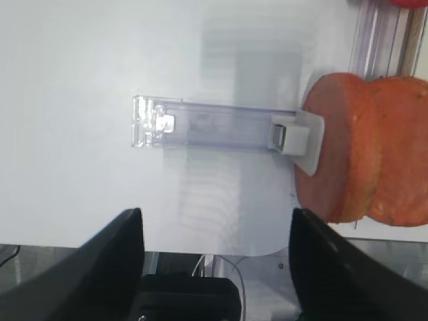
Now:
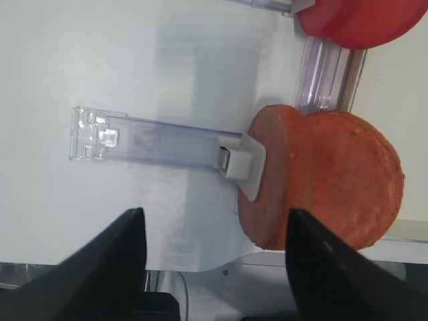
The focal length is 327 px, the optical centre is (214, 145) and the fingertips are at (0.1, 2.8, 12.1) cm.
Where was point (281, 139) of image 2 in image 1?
[342, 104]
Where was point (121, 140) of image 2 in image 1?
[178, 125]
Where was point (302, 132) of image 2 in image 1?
[364, 94]
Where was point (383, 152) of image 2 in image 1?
out of view
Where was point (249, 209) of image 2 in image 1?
[308, 185]
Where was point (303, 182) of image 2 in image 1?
[369, 146]
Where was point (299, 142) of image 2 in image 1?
[361, 104]
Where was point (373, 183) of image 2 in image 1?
out of view
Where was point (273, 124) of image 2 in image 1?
[331, 92]
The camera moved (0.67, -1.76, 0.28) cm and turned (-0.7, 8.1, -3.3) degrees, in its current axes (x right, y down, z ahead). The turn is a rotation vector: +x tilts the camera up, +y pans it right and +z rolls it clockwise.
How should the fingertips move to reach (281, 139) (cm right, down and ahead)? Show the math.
Match in image 1: (342, 104)
Lens distortion: small
Without the rotation = (342, 104) rotated by (0.7, -8.1, 3.3) degrees = (293, 108)
Shift in y = 108 - 139 = -31 px
Pixels from centre = 108 - 145 = -37 px
Depth = (focal length * move down - pixels from centre * move ahead) / shift = (327 * (-1.76) - (-37) * 0.28) / (-31) = (-575.52 - (-10.36)) / (-31) = -565.16 / (-31) = 18.2 cm
Right of the camera = (x - centre x) * depth / focal length = (281 - 214) * 18.2 / 327 = 3.7 cm
Down from the camera = (y - centre y) * depth / focal length = (139 - 145) * 18.2 / 327 = -0.3 cm
Offset = (right, down, depth) - fingertips = (3.7, -0.3, 18.2) - (0.1, 2.8, 12.1) = (3.6, -3.1, 6.1) cm
Between the fingers? no
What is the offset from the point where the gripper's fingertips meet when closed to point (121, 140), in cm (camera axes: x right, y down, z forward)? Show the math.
Match in image 1: (178, 125)
Lens distortion: small
Without the rotation = (178, 125) rotated by (0.7, -8.1, 3.3) degrees = (131, 117)
Shift in y = 117 - 140 = -23 px
Pixels from centre = 117 - 145 = -28 px
Depth = (focal length * move down - pixels from centre * move ahead) / shift = (327 * (-1.76) - (-28) * 0.28) / (-23) = (-575.52 - (-7.84)) / (-23) = -567.68 / (-23) = 24.7 cm
Right of the camera = (x - centre x) * depth / focal length = (121 - 214) * 24.7 / 327 = -7.0 cm
Down from the camera = (y - centre y) * depth / focal length = (140 - 145) * 24.7 / 327 = -0.4 cm
Offset = (right, down, depth) - fingertips = (-7.0, -0.4, 24.7) - (0.1, 2.8, 12.1) = (-7.1, -3.2, 12.6) cm
Between the fingers? no
